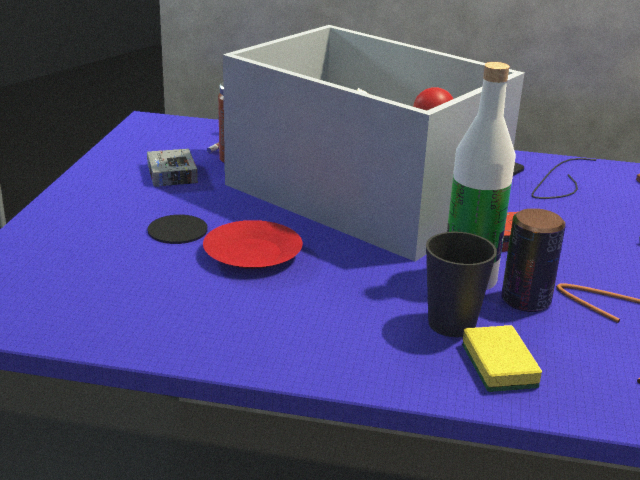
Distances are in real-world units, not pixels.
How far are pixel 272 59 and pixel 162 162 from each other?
25.0 centimetres

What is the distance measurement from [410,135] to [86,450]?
136.6cm

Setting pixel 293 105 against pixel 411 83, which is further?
pixel 411 83

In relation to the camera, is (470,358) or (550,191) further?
(550,191)

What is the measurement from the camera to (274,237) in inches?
51.64

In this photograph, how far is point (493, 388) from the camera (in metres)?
1.015

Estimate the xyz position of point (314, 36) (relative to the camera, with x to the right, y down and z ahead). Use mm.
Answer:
(-9, -346, 1527)

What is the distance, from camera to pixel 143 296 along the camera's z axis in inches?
46.13

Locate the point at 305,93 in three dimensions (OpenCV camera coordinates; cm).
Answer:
(-2.1, -21.2, 130.4)

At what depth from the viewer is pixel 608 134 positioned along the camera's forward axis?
5.994 feet

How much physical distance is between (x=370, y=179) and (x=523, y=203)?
0.319m

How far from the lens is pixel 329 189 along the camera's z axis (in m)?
1.339

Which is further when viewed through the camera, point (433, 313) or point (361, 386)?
point (433, 313)

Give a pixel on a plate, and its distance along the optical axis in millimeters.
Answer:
(252, 244), 1300 millimeters

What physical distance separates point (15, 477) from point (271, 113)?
1.227 metres

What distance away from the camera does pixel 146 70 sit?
4857 millimetres

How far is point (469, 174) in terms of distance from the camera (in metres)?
1.141

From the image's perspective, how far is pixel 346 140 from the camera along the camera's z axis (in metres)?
1.284
